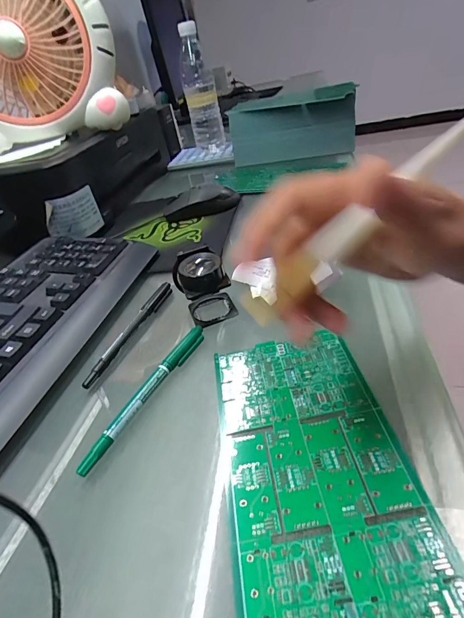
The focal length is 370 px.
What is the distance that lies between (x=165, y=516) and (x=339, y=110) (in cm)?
63.0

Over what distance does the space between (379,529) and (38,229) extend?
53.9 centimetres

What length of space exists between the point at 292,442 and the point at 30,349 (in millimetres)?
232

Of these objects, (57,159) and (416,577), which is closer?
(416,577)

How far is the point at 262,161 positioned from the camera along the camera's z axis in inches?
27.86

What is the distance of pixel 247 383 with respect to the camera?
0.267 meters

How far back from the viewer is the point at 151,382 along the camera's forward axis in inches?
10.75

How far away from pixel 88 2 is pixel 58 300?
1.424ft

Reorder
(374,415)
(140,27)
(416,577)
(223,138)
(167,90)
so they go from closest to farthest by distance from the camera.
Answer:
(416,577) < (374,415) < (223,138) < (167,90) < (140,27)

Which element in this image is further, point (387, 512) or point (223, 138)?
point (223, 138)

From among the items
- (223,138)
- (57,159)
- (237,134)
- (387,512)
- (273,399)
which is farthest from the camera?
(223,138)

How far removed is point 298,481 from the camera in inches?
7.92

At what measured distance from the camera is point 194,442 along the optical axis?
235 millimetres

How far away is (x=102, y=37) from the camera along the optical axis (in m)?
0.523

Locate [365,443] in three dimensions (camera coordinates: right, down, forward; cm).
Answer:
(7.7, 7.7, 21.1)

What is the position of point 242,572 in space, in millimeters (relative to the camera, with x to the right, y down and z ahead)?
(5, 123, 172)

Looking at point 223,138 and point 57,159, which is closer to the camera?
point 57,159

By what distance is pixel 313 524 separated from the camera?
18.2cm

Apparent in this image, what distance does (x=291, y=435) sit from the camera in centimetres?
22.5

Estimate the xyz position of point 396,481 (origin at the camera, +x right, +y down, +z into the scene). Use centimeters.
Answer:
(8.5, 9.0, 19.2)

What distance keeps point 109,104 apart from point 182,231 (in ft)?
0.769

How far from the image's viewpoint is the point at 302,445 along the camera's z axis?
218 millimetres

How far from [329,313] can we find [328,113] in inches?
20.92
